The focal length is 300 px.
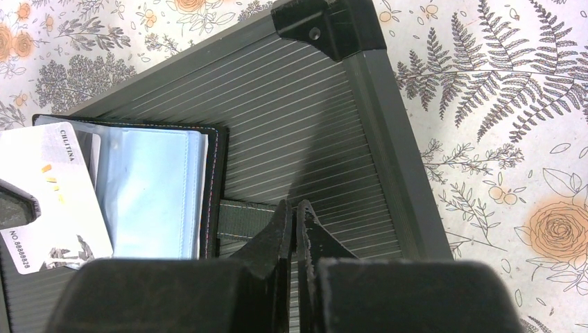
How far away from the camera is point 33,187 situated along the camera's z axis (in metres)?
0.173

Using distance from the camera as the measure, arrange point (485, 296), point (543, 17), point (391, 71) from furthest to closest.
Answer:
point (543, 17) → point (391, 71) → point (485, 296)

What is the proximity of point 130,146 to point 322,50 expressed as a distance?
0.124 meters

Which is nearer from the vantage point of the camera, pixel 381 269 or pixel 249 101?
pixel 381 269

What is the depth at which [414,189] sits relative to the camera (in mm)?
138

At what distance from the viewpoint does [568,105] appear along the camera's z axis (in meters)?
0.202

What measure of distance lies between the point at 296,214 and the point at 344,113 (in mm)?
56

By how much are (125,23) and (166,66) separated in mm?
188

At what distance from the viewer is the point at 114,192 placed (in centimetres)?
18.0

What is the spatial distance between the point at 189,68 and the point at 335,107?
90 millimetres

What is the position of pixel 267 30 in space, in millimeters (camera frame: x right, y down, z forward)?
(-15, -74, 157)

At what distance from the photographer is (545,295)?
212 millimetres

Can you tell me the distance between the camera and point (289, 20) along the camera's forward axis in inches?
5.97

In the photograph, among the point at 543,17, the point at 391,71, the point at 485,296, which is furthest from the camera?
the point at 543,17

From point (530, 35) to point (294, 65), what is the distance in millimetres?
176

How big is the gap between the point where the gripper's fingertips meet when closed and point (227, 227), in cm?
4.2

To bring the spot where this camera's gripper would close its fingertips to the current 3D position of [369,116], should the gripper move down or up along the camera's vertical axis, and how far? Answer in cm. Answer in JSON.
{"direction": "up", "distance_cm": 4.4}

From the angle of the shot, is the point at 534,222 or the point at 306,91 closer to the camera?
the point at 306,91

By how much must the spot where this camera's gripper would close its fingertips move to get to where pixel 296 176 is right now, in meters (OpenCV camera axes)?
(0.001, -0.015, 0.006)

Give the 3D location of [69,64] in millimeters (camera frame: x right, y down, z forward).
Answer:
(-257, -119, 335)

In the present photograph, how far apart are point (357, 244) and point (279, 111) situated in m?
0.078

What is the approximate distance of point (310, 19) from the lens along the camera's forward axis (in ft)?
0.487

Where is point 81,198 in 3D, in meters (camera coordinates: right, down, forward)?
(-0.128, 0.017, 0.177)

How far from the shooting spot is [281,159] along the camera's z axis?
0.158 metres

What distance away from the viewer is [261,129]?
16.1 cm

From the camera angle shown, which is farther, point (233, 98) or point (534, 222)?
point (534, 222)

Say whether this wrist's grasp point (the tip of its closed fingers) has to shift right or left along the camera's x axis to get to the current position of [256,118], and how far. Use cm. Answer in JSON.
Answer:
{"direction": "left", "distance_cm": 2.1}
